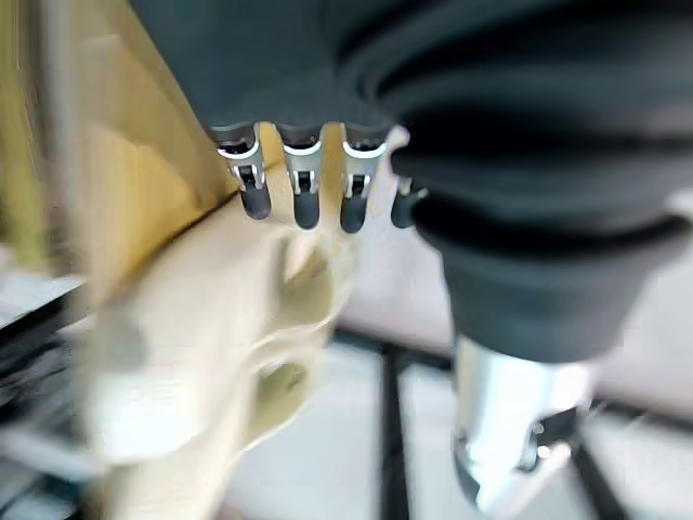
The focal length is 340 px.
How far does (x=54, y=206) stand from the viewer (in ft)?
0.477

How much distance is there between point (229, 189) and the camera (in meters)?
0.167

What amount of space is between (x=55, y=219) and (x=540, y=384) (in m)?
0.203

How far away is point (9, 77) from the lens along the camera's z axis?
0.398 ft

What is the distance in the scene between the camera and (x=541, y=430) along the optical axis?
5.29 inches

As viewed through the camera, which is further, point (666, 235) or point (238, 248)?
point (238, 248)

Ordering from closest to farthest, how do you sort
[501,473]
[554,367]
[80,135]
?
[554,367] → [80,135] → [501,473]

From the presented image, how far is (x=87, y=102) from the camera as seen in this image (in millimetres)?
118

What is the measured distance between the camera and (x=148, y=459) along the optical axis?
0.156m

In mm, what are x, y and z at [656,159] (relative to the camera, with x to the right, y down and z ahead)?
(45, -18, 50)

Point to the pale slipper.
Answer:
(218, 347)

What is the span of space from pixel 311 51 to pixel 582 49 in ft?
0.118

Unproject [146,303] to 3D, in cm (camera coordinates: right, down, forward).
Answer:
(-8.3, 0.9, 13.6)

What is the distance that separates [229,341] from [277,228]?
61 millimetres

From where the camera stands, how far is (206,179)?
15.2cm

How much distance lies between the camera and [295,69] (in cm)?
5.5

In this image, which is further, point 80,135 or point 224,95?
point 80,135

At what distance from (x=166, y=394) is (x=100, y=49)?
126 mm
